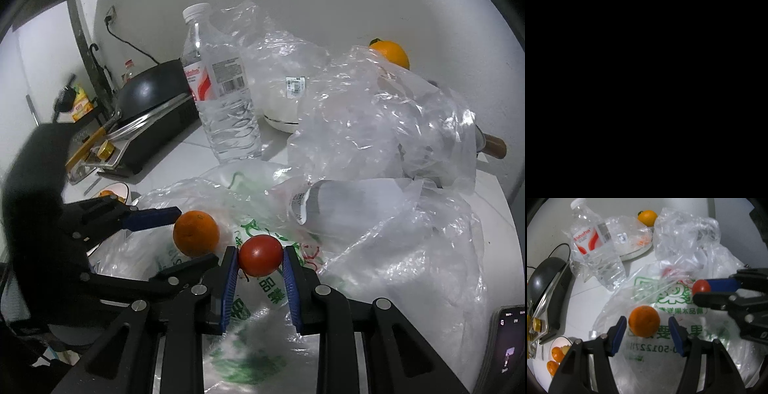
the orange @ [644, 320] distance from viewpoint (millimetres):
109
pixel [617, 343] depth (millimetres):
78
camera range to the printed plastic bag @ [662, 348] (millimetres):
116
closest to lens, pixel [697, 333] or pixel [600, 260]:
pixel [697, 333]
